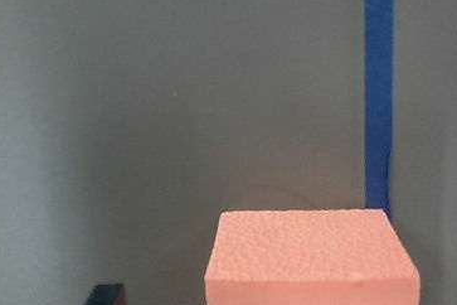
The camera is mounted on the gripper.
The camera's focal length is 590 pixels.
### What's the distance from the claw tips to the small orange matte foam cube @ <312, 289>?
That's about 4 millimeters.

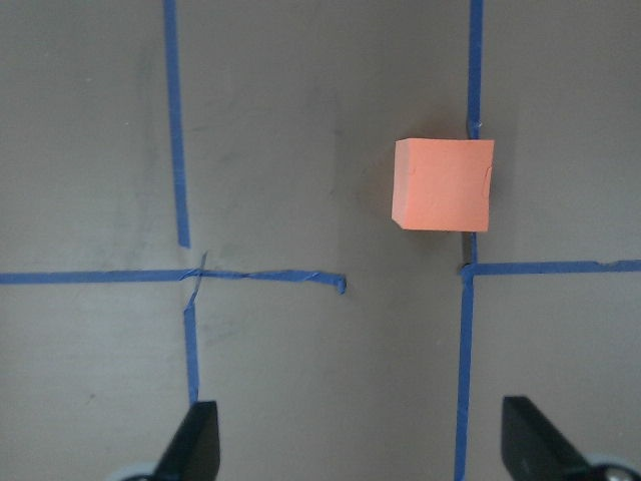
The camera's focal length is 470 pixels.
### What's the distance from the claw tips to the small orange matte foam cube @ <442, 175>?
That's about 203 millimeters.

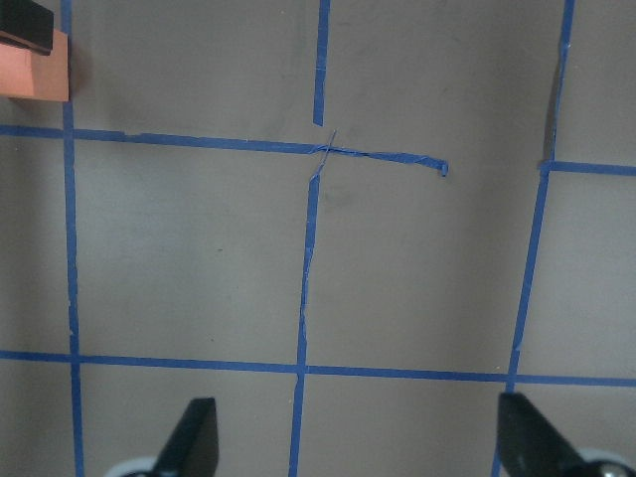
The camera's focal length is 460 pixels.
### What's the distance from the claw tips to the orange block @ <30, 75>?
That's about 391 millimeters.

